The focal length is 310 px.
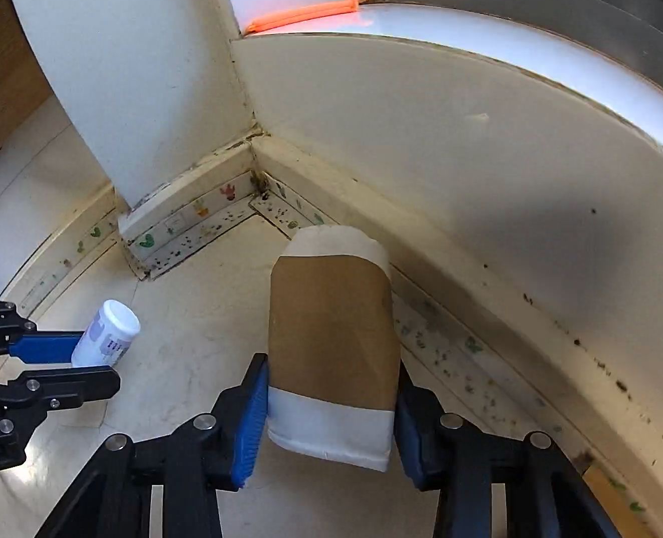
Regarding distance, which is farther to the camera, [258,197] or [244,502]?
[258,197]

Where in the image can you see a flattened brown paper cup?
(332, 330)

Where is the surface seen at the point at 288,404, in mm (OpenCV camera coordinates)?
(-15, 47, 100)

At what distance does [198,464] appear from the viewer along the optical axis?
0.059m

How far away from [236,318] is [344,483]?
0.093 m

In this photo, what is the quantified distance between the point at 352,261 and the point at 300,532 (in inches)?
4.29

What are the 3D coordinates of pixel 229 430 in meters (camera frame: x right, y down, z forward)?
(-0.028, 0.044, 0.075)

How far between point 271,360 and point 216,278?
0.076 metres

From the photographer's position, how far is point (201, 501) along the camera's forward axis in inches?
1.91

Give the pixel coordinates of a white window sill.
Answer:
(513,60)

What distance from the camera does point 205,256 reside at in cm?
17.4

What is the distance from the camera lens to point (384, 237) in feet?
0.424

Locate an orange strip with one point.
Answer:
[307,12]

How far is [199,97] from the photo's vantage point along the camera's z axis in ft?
0.463

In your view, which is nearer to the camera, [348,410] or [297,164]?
[348,410]

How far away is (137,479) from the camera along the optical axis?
5.7 cm

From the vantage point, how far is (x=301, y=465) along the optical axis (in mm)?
108

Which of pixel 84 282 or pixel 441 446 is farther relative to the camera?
pixel 84 282

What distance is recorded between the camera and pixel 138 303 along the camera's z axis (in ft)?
0.550
